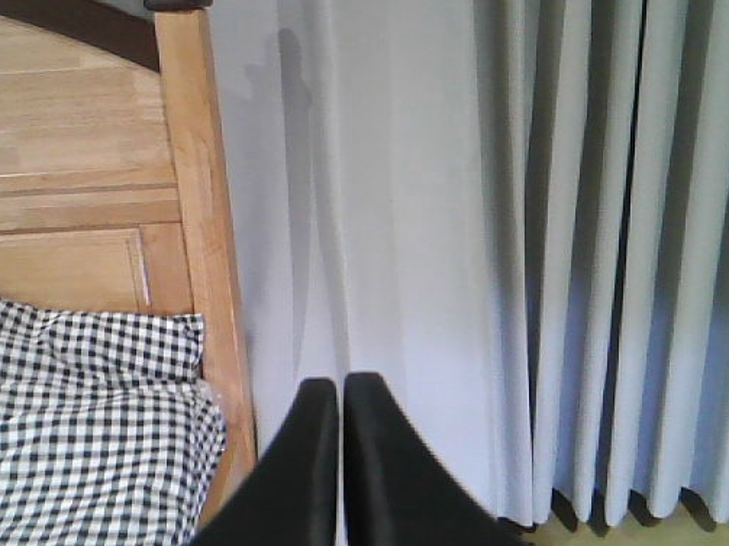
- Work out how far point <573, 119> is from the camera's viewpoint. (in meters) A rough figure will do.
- 1.18 m.
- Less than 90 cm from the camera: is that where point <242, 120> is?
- No.
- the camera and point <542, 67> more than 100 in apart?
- No.
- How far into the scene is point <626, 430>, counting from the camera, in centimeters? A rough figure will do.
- 137 cm.
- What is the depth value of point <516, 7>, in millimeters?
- 1107 mm.
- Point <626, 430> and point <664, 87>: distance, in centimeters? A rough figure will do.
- 62 cm.
